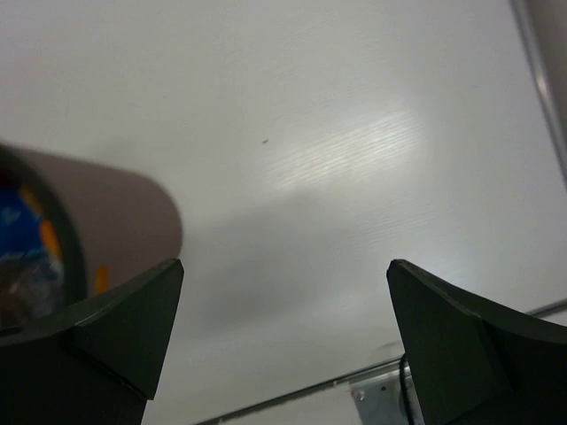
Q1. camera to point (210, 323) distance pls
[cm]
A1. Approx. 45.8cm

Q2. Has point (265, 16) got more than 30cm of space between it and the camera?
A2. Yes

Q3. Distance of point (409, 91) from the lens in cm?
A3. Approx. 42.9cm

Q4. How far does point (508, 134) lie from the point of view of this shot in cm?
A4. Approx. 43.0cm

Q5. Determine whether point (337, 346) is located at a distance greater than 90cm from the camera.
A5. No

